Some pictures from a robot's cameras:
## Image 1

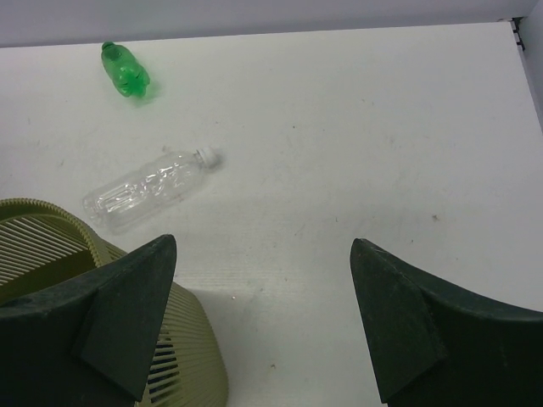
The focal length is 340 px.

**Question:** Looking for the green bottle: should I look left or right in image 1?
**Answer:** left

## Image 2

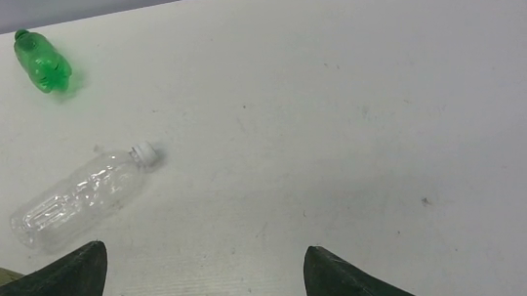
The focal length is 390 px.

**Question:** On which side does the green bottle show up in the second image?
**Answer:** left

